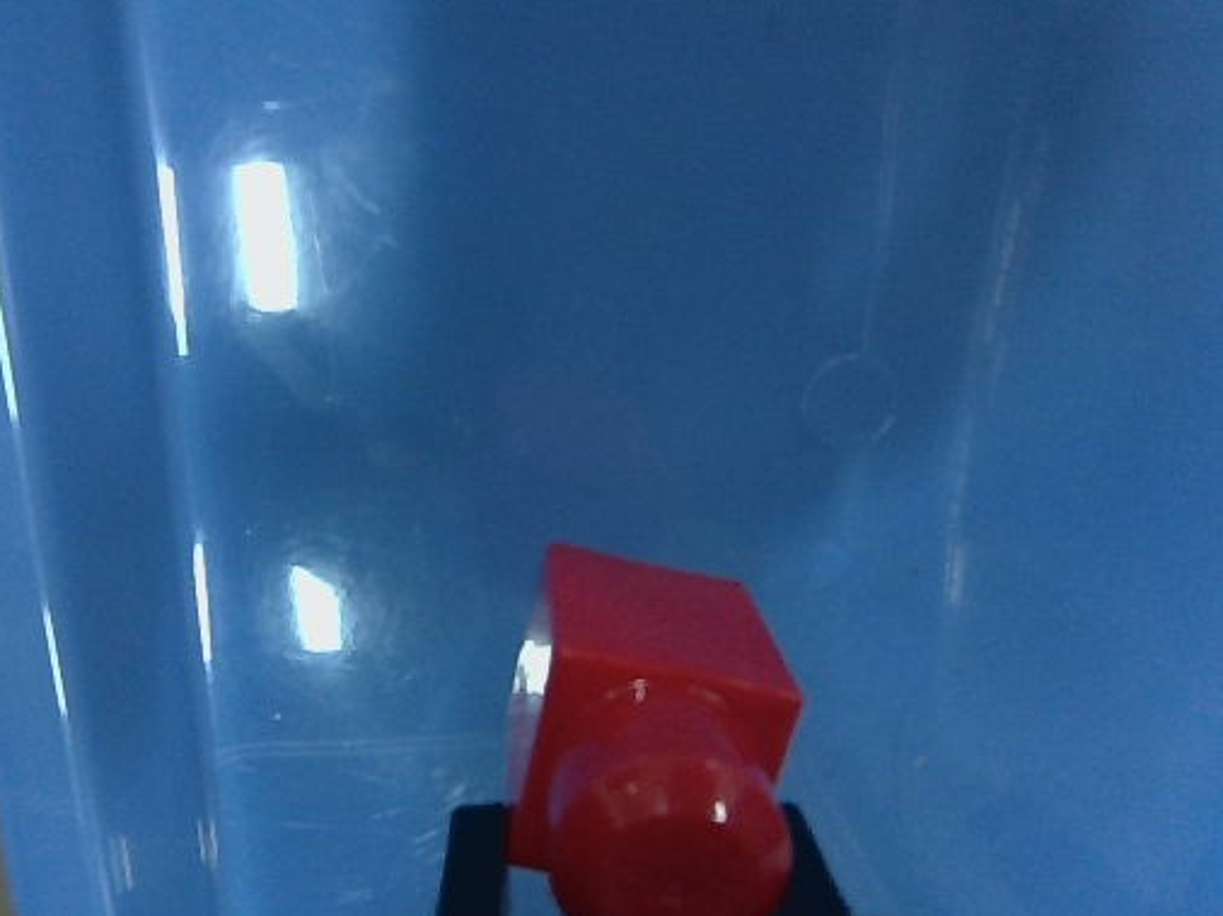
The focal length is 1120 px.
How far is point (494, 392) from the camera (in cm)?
17.7
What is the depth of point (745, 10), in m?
0.160
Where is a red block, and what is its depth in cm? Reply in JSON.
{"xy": [658, 697], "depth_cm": 14.6}
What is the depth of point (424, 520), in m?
0.183
